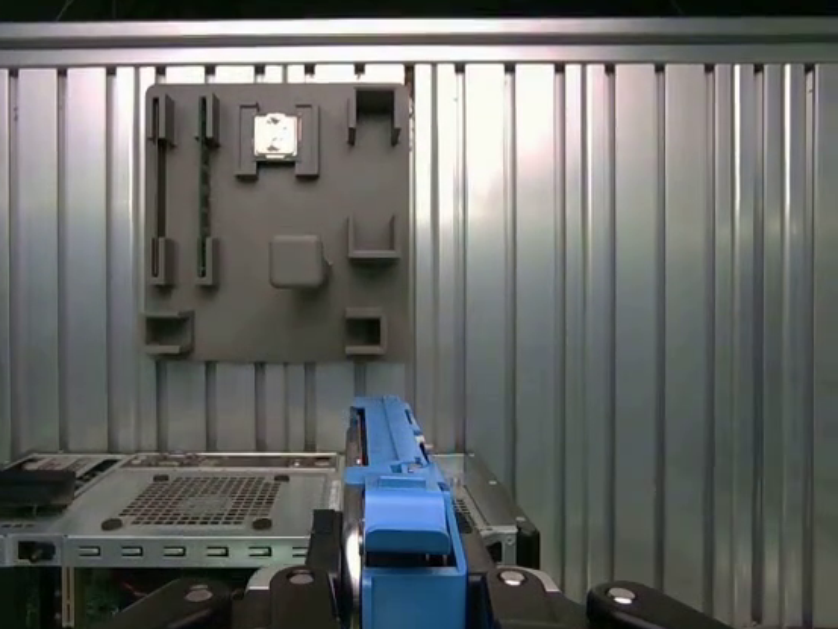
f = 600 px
0.13 meters of clearance, enough for the grey holder plate? (yes/no)
Answer: No
Which of the case and the grey holder plate is the camera farther from? Reply in plain English.
Answer: the grey holder plate
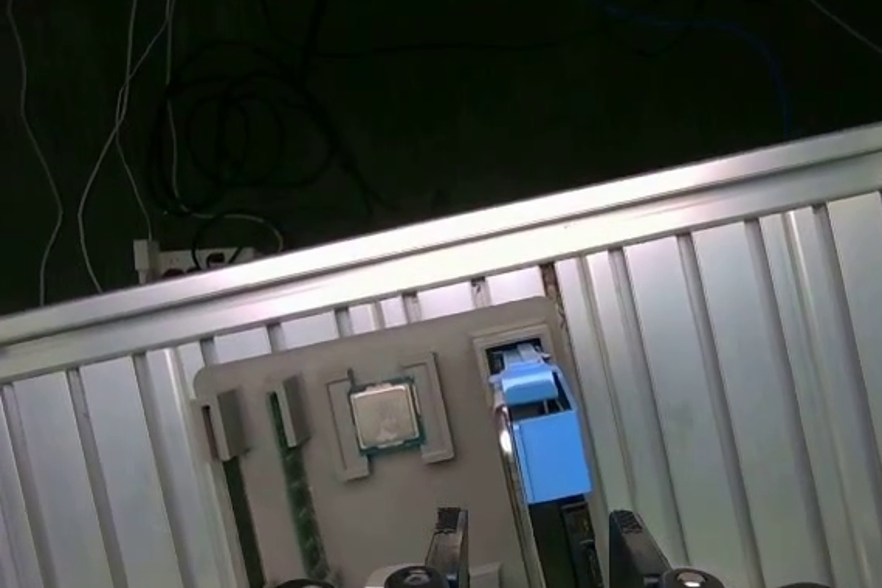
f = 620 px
Which of the square processor chip and the disk is the camera farther from? Reply in plain English.
Answer: the square processor chip
